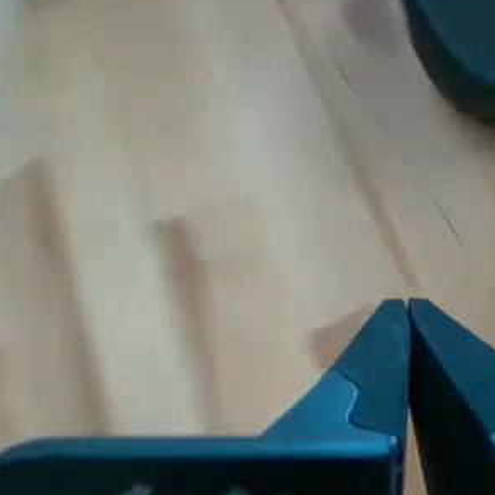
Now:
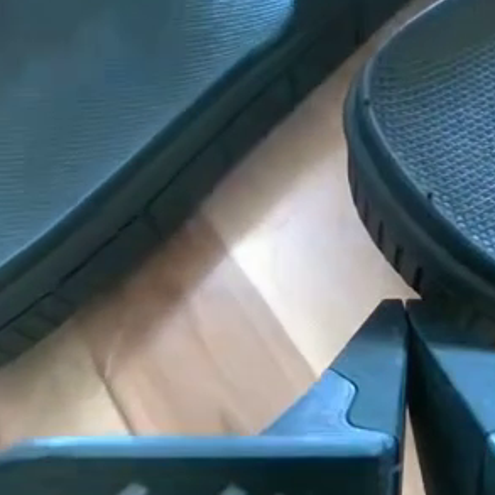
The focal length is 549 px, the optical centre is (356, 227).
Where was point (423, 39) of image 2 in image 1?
out of view
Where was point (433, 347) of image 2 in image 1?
on the gripper
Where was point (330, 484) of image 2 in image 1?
on the gripper
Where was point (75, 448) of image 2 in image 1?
on the gripper
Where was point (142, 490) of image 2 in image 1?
on the gripper
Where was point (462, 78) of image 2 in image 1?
out of view
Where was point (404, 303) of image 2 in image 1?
on the gripper
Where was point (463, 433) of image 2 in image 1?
on the gripper
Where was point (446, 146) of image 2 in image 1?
out of view
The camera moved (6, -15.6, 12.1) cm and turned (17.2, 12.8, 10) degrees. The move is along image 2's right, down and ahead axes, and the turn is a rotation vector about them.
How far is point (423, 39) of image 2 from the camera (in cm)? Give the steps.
Same point in image 1: out of view, so can't triangulate
Depth by eye ≈ 11.4 cm
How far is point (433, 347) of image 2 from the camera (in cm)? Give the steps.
Same point in image 1: it moves with the camera, so can't triangulate
Depth by eye ≈ 8.2 cm
